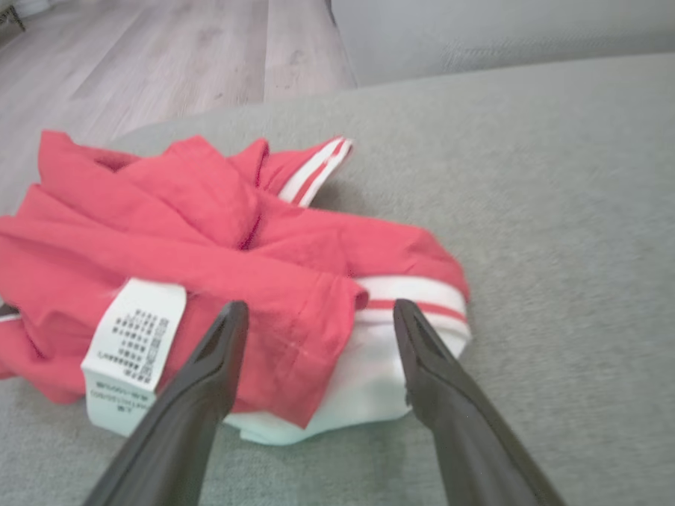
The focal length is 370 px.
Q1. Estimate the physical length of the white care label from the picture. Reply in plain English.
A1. At full length, the white care label measures close to 5.3 cm.

